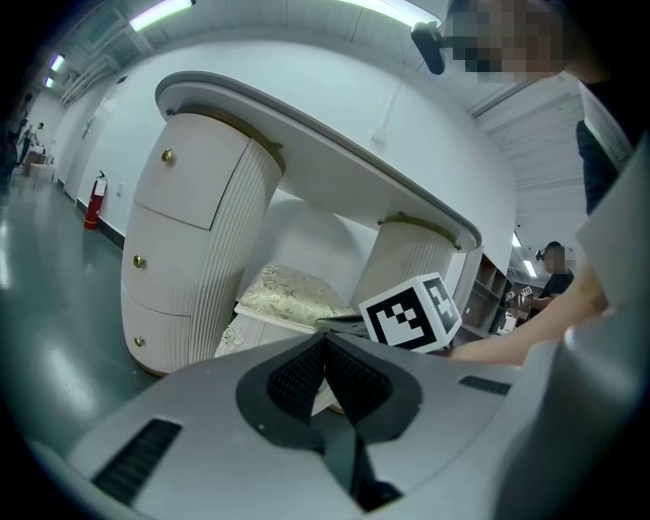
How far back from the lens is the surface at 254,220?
about 375 mm
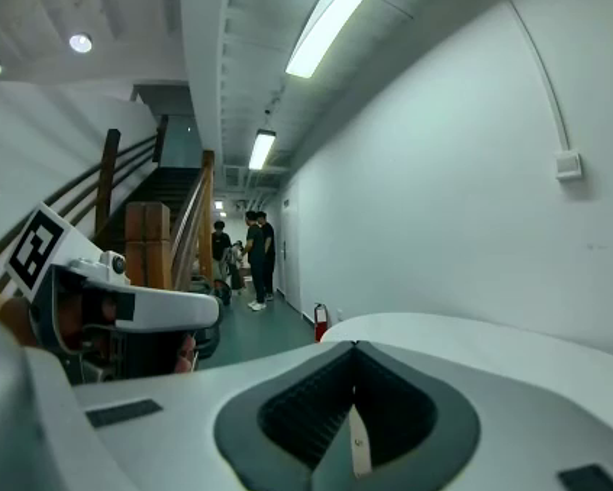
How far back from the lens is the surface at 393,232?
about 1225 mm
